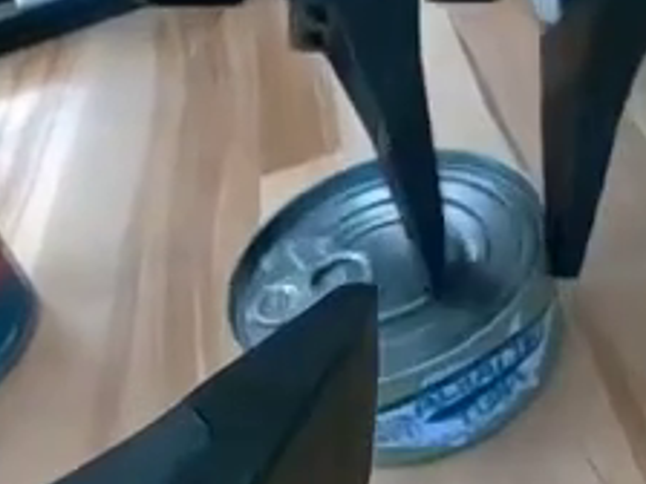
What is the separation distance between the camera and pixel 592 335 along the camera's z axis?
24.1cm

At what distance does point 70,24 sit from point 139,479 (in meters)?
0.499

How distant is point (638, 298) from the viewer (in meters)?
0.244

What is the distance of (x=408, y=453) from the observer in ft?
0.756

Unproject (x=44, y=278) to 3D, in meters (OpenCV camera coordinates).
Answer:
(-0.098, 0.012, 0.353)

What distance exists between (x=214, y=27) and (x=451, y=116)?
177mm

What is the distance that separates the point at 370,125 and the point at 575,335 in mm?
78

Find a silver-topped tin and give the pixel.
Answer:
(399, 309)

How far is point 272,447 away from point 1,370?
0.266m

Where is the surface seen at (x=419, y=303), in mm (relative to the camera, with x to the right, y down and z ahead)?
(24, 15, 227)

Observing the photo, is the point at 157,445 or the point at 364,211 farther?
the point at 364,211

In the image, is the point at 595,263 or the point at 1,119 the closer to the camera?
the point at 595,263

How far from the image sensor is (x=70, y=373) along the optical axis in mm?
308

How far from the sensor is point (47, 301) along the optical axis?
34.1 centimetres

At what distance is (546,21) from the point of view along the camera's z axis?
1.192ft

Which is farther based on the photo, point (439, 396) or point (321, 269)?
point (321, 269)

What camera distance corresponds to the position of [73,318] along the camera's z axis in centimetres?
32.8

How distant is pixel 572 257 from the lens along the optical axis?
230 millimetres
